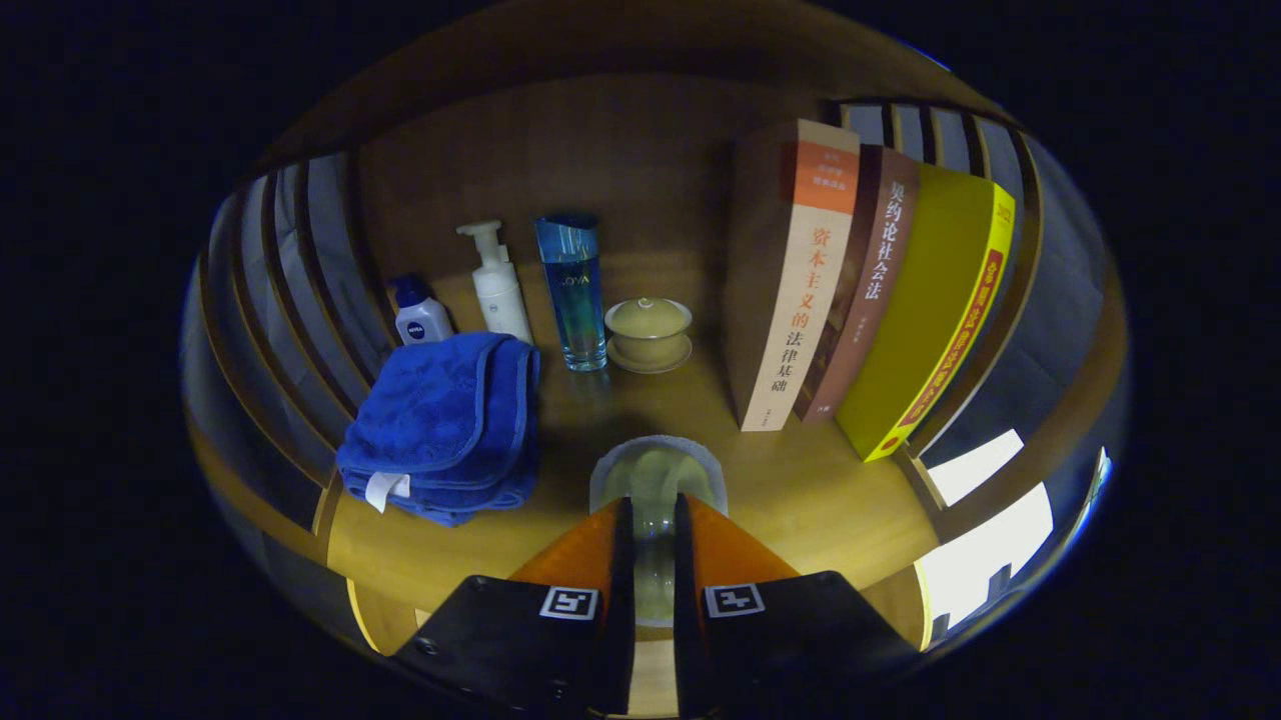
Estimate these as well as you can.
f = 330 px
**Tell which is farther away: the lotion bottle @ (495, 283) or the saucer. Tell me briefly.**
Farther: the saucer

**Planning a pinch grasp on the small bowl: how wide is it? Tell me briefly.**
Somewhere near 70 mm.

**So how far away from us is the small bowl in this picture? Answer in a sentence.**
That's 310 mm.

